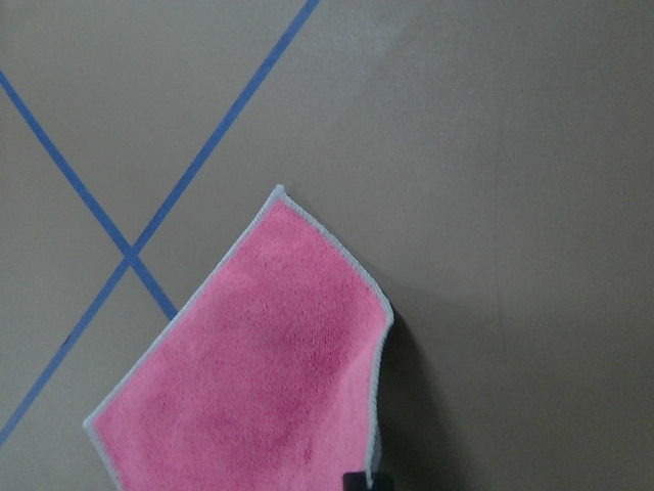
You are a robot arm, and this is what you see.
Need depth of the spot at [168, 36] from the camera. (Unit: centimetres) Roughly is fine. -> Roughly 40 centimetres.
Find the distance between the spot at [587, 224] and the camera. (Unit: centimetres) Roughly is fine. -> Roughly 24 centimetres.
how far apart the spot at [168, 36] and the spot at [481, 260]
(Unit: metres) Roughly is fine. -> Roughly 0.32 metres.
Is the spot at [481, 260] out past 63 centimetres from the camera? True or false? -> False.
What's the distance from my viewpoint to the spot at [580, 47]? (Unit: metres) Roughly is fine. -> Roughly 0.26 metres.
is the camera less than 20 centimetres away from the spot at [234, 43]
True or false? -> False.
